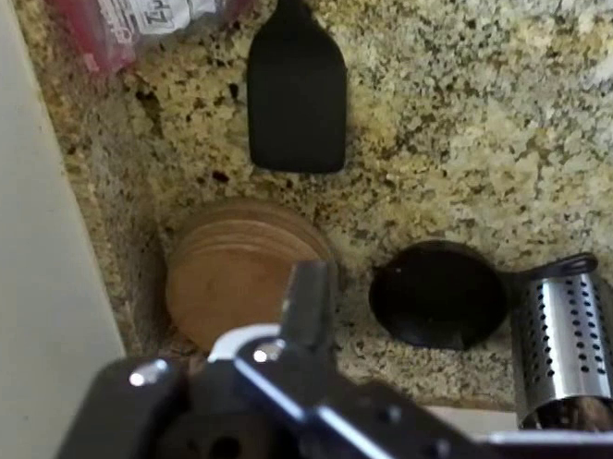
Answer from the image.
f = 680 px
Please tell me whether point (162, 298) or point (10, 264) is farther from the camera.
Between point (162, 298) and point (10, 264), the object deeper in the scene is point (162, 298).
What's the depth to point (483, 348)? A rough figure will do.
The depth of point (483, 348) is 774 millimetres.
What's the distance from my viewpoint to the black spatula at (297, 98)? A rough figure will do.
The z-distance from the camera to the black spatula at (297, 98) is 679 millimetres.
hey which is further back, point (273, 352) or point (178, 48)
Between point (273, 352) and point (178, 48), the more distant from the lens is point (178, 48).
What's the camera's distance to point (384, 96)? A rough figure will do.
The camera is separated from point (384, 96) by 660 millimetres.
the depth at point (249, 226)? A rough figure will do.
The estimated depth of point (249, 226) from the camera is 719 millimetres.
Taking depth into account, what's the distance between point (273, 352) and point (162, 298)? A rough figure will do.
Straight-line distance, point (273, 352) to point (162, 298): 739 millimetres.
